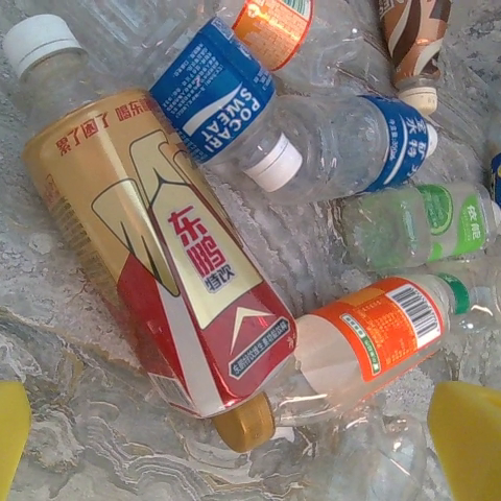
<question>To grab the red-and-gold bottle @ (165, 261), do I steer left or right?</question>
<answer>Left</answer>
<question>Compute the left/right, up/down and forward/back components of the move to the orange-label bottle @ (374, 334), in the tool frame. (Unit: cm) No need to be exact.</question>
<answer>Right by 8 centimeters, down by 7 centimeters, forward by 12 centimeters</answer>
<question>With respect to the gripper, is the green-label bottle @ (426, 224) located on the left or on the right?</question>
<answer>Right</answer>
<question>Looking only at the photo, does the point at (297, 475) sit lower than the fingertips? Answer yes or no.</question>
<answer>Yes</answer>
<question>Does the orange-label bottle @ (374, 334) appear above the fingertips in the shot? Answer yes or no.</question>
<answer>Yes</answer>
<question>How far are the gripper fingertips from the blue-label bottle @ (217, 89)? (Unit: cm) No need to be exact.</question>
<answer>15 centimeters</answer>
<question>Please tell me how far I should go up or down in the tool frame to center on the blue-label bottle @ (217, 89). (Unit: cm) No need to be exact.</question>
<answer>Up by 6 centimeters</answer>
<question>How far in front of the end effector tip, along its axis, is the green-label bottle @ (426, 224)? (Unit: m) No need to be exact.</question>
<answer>0.19 meters</answer>
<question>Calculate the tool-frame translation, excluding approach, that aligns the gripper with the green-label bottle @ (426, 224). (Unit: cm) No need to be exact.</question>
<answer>Right by 13 centimeters, down by 3 centimeters</answer>
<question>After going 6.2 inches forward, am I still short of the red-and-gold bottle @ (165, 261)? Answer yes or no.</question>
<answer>No</answer>
